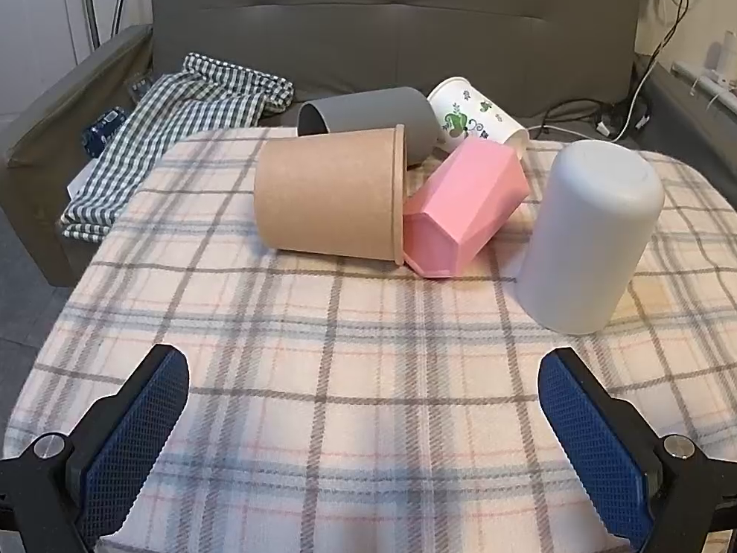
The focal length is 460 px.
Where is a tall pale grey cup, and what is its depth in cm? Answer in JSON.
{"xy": [592, 237], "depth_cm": 21.7}
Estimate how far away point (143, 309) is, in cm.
26.1
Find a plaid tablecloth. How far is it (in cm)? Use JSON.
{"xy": [380, 385], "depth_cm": 22.9}
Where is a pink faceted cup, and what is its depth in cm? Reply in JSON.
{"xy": [465, 206], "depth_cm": 27.5}
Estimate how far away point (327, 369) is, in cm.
23.6
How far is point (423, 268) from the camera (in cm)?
28.9
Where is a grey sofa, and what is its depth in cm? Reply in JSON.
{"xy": [380, 13], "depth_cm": 91.5}
